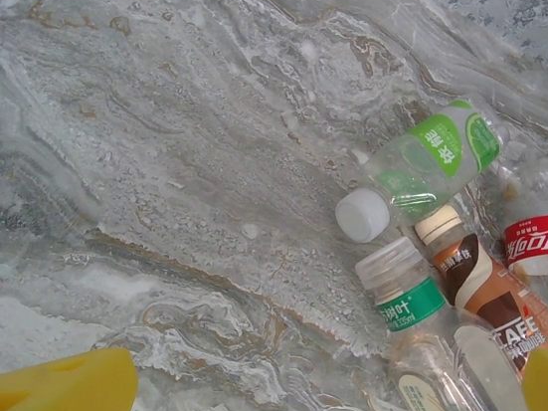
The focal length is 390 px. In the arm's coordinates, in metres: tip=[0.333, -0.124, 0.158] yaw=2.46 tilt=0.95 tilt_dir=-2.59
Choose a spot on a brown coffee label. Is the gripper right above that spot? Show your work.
Brown coffee label: pixel (482, 288)
Where the gripper would land: (217, 387)
Offset right in the picture ≈ 0.160 m
Offset up in the picture ≈ 0.063 m
Picture right, in the arm's axes = (cos(yaw), sin(yaw)) = (cos(2.46), sin(2.46)) = (-0.777, 0.630)
Picture up, in the arm's axes = (-sin(yaw), cos(yaw)) = (-0.630, -0.777)
Move = offset right * picture right + offset up * picture up = 0.160 * (-0.777, 0.630) + 0.063 * (-0.630, -0.777) = (-0.164, 0.052) m
New position = tip + move = (0.333, -0.124) + (-0.164, 0.052) = (0.169, -0.072) m
Distance to move = sqrt((-0.164)^2 + 0.052^2) = 0.172 m
Lined up (within 0.02 m)? 0.172 >= 0.02, so no
